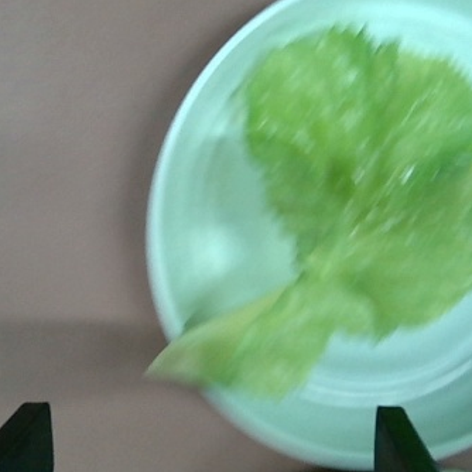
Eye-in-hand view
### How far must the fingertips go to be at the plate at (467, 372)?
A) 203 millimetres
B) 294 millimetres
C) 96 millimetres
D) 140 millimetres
D

